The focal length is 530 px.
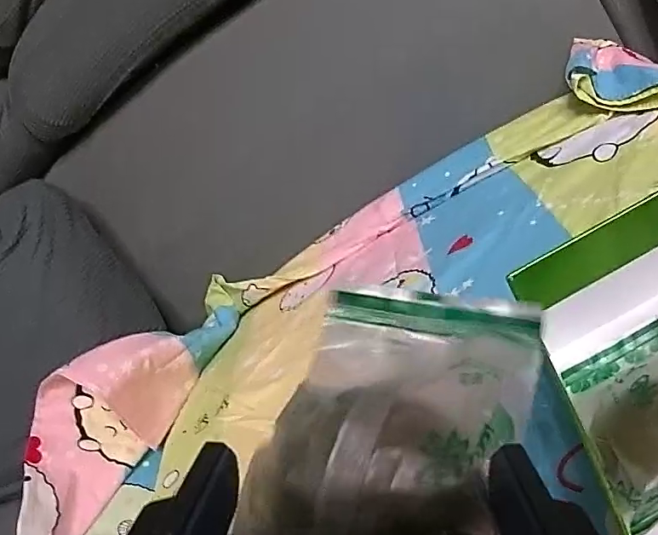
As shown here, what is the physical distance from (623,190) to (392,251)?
24.7cm

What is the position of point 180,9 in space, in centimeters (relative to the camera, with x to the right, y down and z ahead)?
(-18.4, -31.7, 56.7)

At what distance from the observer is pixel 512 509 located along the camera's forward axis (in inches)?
3.62

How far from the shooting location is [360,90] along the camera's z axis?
2.017 ft

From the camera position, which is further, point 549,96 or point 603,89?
point 549,96

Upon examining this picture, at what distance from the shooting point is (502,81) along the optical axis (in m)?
0.588

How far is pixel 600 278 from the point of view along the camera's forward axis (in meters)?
0.273

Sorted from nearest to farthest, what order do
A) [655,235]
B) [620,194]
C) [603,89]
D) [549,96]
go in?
[655,235] → [620,194] → [603,89] → [549,96]

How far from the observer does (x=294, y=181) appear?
66.5cm

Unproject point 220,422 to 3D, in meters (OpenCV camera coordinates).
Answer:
(-0.114, 0.157, 0.515)

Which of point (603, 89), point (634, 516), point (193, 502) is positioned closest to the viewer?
point (193, 502)

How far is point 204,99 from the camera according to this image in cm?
63.6

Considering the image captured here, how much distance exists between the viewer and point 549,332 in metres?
0.291

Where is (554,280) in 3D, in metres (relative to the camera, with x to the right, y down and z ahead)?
(0.125, 0.006, 0.273)

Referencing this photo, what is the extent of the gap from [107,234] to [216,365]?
10.11 inches

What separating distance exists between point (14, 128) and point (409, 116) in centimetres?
54.2

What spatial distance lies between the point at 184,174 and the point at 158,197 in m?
0.049

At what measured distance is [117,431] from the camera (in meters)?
0.550

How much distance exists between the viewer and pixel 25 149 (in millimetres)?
647

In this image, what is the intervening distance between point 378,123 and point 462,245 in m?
0.231

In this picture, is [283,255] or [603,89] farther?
[283,255]

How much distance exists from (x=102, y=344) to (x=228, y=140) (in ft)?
0.972

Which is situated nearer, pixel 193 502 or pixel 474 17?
pixel 193 502
